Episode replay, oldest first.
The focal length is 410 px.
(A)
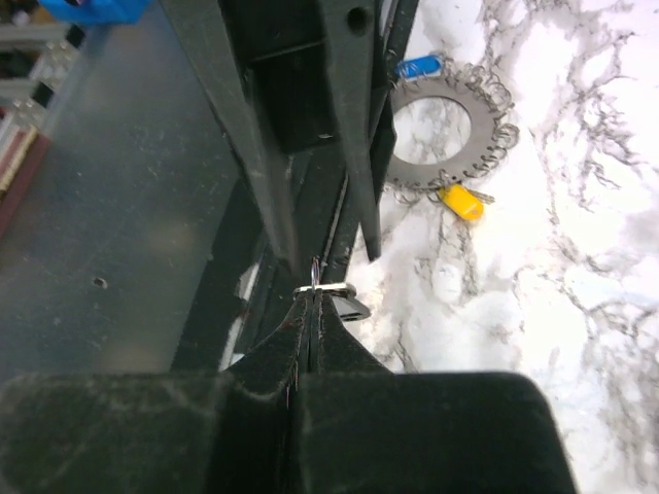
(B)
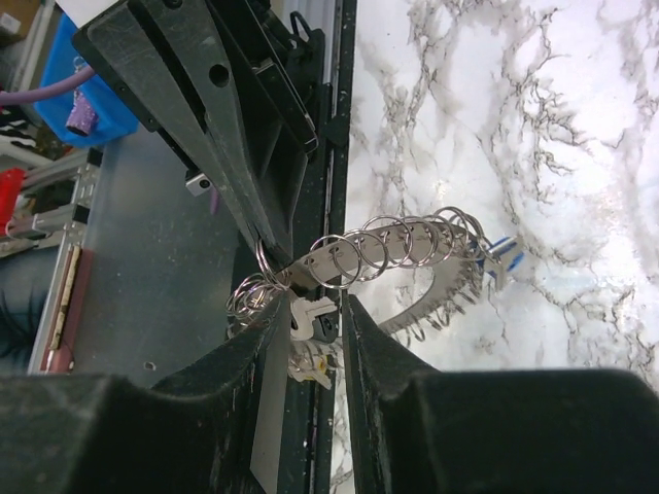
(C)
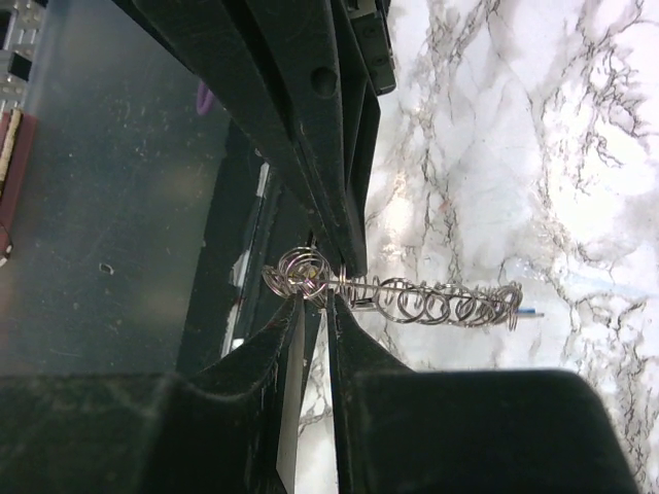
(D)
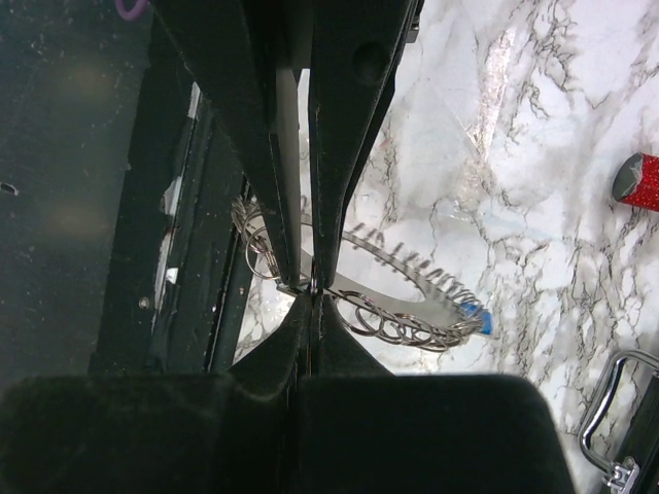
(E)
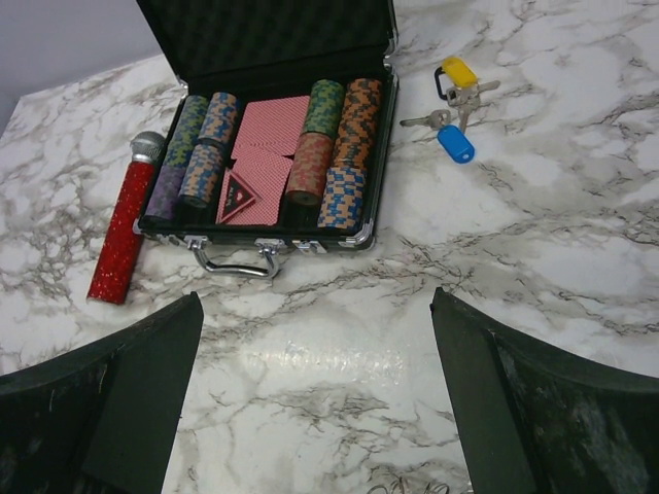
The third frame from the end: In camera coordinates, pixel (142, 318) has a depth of 18.1 inches.
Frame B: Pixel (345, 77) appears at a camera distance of 19.9 inches.
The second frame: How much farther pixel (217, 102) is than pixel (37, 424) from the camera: 5.3 inches.
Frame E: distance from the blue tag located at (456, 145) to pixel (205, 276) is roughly 12.1 inches
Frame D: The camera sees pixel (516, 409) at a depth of 1.3 inches.
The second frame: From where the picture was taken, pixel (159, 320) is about 21.9 inches away.
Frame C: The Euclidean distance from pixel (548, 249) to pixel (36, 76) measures 28.1 inches.
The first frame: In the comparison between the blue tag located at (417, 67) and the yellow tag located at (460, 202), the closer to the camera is the yellow tag.
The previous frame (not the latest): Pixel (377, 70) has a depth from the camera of 3.4 inches.
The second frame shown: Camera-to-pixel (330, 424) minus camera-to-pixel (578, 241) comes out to 2.7 inches.
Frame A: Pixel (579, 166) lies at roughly 14.1 inches from the camera.
